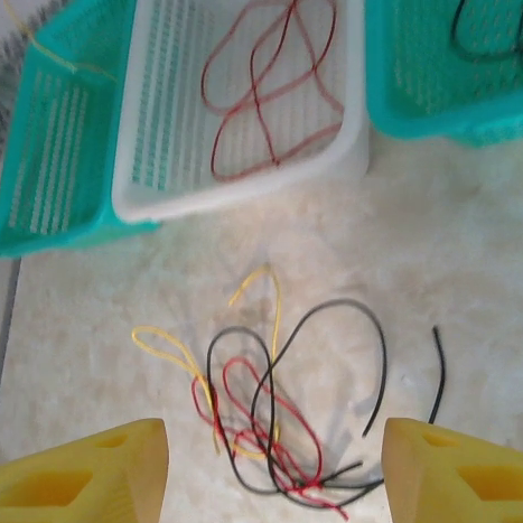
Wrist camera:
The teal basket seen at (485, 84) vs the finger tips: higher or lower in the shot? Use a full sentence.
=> In the shot, the teal basket seen at (485, 84) appears higher than the finger tips.
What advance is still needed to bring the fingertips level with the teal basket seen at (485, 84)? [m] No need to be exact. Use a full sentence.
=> For the fingertips to be even with the teal basket seen at (485, 84), the arm must advance 0.30 metres.
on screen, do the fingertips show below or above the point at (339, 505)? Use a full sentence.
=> The fingertips appear above the point at (339, 505) in the picture.
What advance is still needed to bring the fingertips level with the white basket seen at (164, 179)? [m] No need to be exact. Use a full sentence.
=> For the fingertips to be even with the white basket seen at (164, 179), the arm must advance 0.39 metres.
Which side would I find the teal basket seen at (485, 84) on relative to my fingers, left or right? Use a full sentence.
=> For alignment with the teal basket seen at (485, 84), the direction of travel is right.
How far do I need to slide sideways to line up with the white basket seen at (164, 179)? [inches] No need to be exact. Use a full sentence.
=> The TCP must translate sideways to align with the white basket seen at (164, 179), by 4 inches to the left.
